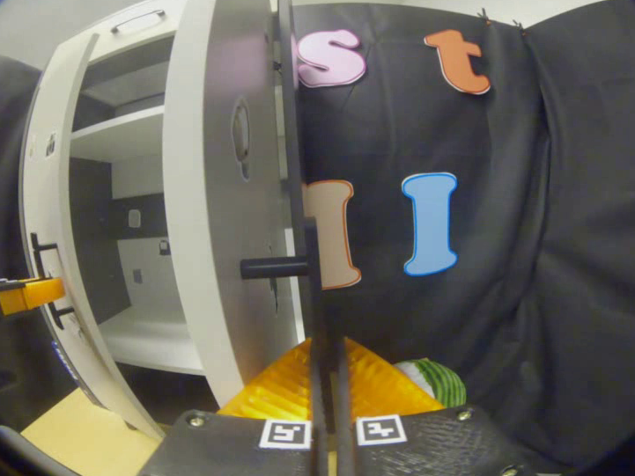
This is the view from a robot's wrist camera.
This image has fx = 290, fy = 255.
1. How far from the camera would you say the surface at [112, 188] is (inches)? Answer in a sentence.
The picture puts the surface at [112, 188] at a depth of 22.9 inches.
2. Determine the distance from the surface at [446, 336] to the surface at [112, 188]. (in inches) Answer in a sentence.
The direct distance between the surface at [446, 336] and the surface at [112, 188] works out to 42.5 inches.
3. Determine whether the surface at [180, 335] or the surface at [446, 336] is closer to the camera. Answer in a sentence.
Between the surface at [180, 335] and the surface at [446, 336], the lens is nearest to the surface at [180, 335].
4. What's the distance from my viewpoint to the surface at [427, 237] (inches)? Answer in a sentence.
Looking through the camera, the surface at [427, 237] is about 27.9 inches away.
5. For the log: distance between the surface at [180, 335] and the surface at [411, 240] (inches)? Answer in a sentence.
The straight-line distance between the surface at [180, 335] and the surface at [411, 240] is 23.9 inches.
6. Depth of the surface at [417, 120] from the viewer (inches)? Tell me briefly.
The surface at [417, 120] sits 25.8 inches from the camera.
